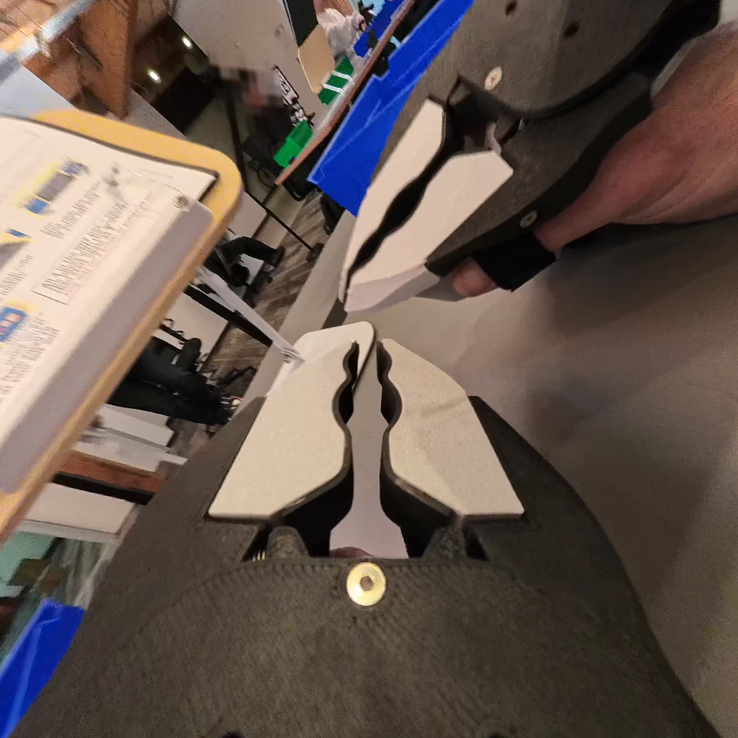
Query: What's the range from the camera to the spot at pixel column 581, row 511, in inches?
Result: 2.5 in
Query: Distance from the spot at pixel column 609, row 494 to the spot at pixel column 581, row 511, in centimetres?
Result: 8.2 cm
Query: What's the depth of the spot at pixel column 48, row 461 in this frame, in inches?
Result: 7.1 in
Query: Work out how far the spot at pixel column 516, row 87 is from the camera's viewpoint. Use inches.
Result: 3.9 in
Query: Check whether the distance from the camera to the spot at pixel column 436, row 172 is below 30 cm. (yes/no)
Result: Yes
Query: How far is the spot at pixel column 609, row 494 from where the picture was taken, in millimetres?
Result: 123 mm
